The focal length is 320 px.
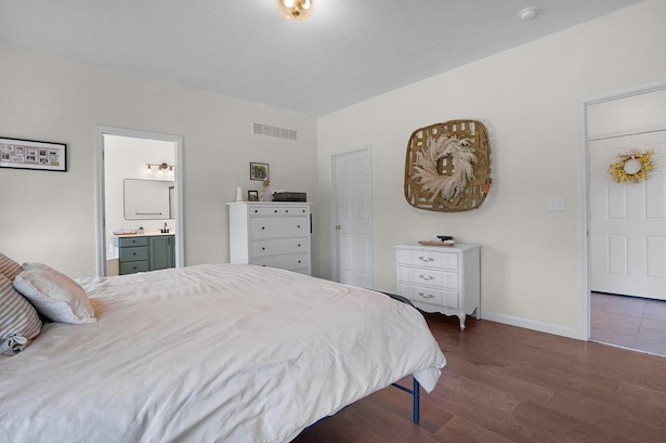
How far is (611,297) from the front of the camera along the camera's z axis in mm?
3960

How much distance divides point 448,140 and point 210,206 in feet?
9.35

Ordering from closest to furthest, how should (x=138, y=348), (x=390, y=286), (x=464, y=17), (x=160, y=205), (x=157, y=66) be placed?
(x=138, y=348) → (x=464, y=17) → (x=157, y=66) → (x=390, y=286) → (x=160, y=205)

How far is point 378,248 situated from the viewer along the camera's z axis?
165 inches

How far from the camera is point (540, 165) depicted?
2.83 metres

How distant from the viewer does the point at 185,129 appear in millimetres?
3762

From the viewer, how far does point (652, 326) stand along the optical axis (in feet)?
9.48

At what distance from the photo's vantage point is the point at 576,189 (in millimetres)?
2631

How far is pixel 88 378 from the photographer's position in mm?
827

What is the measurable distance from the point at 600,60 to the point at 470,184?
136 centimetres

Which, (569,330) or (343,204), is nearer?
(569,330)

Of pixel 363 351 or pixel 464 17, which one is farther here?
pixel 464 17

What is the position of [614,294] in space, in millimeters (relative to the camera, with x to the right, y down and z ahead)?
(3588, 923, 4048)

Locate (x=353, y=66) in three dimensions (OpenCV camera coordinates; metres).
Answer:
(0.21, -1.58, 3.26)

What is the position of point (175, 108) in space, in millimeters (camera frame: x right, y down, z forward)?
(-1786, -1284, 3689)

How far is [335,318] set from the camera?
1.28m

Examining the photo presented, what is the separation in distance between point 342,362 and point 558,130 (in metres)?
2.78

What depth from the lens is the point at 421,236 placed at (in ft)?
12.1

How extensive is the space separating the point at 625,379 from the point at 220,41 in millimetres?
3864

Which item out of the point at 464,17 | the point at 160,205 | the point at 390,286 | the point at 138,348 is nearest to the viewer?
the point at 138,348

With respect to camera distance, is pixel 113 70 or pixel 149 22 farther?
pixel 113 70

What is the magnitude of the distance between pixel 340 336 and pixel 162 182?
5268mm

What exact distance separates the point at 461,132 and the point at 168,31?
2.80 m
